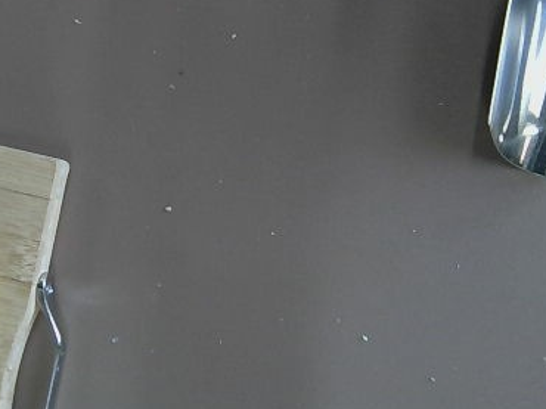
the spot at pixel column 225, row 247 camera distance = 35.6 centimeters
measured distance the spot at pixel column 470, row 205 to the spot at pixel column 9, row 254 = 23.5 centimeters
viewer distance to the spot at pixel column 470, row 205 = 34.7 centimeters
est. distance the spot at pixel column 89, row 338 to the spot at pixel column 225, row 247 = 8.8 centimeters
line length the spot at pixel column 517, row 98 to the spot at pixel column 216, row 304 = 17.8 centimeters
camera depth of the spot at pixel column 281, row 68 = 35.0 centimeters
